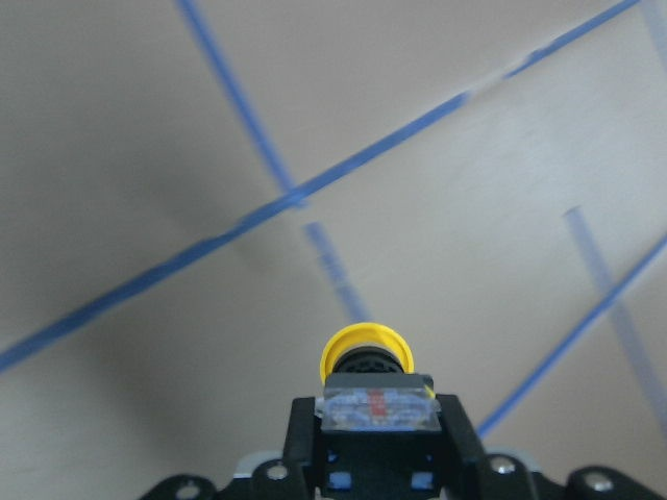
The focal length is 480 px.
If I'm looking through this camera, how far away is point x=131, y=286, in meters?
roughly 0.279 meters
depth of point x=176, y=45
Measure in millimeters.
roughly 303 millimeters
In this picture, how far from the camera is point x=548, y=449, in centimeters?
roughly 38.6 centimeters
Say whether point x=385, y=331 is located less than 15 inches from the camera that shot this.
yes
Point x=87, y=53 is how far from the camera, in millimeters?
roughly 283 millimeters
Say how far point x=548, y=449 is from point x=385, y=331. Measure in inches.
roughly 10.7 inches
